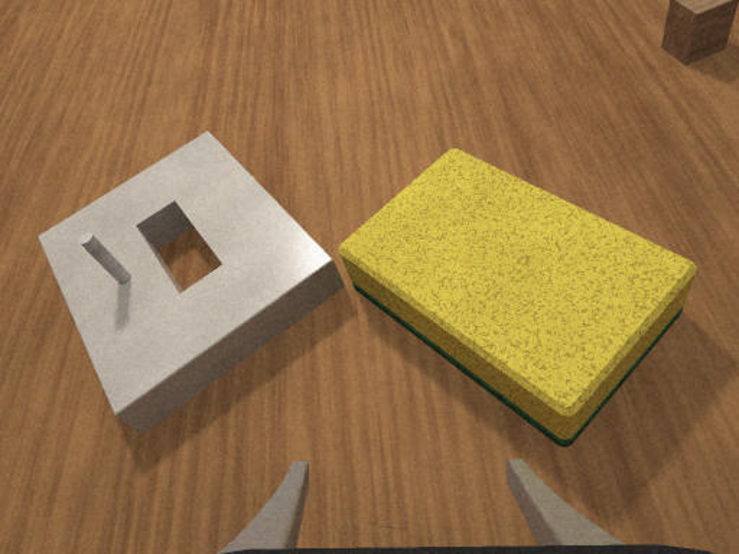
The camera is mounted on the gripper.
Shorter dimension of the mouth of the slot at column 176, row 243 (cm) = 2.2
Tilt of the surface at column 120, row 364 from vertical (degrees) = 90
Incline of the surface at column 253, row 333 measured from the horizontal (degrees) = 90
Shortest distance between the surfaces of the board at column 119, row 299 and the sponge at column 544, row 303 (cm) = 0.4
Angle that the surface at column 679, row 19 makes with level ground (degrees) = 90
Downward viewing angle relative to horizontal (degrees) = 51
